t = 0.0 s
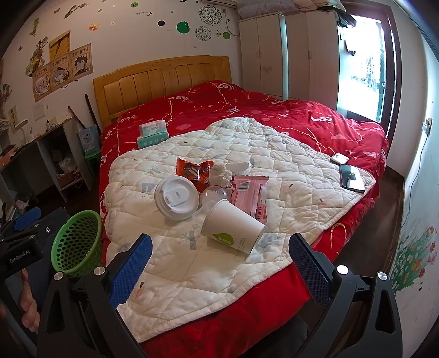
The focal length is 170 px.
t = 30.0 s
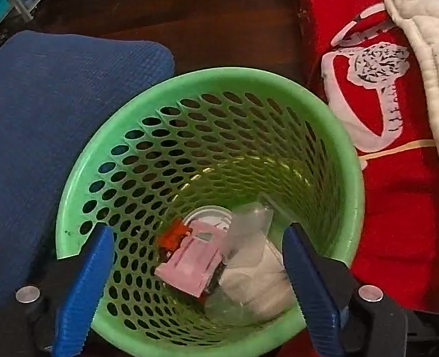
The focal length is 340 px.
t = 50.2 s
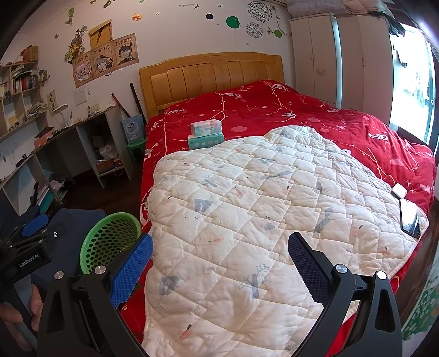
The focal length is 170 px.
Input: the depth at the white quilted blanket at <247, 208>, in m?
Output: 0.381
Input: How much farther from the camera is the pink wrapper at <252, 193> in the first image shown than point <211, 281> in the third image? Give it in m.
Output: 0.092
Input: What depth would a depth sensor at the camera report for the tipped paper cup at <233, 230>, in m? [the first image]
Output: 0.244
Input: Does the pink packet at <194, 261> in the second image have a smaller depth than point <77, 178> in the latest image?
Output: Yes.
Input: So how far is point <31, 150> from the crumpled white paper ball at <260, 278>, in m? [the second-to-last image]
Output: 0.308
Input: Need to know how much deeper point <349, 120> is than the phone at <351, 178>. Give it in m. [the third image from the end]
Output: 0.541
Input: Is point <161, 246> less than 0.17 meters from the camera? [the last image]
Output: No.
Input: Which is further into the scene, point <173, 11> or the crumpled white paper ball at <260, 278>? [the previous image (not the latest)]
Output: point <173, 11>
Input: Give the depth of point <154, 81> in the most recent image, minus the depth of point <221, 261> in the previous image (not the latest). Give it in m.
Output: 1.025
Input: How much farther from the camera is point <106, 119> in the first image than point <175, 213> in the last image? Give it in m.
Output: 1.075
